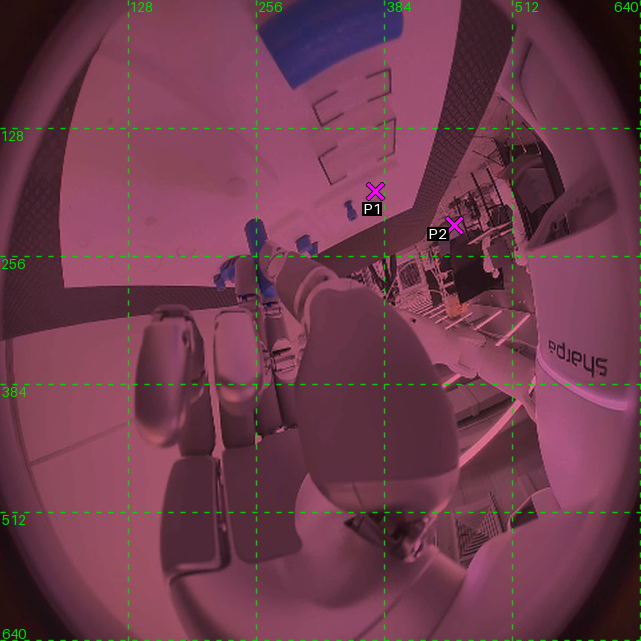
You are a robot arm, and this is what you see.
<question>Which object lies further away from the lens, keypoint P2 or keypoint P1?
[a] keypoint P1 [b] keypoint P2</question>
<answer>[b]</answer>
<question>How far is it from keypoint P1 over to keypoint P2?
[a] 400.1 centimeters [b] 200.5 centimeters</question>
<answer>[b]</answer>
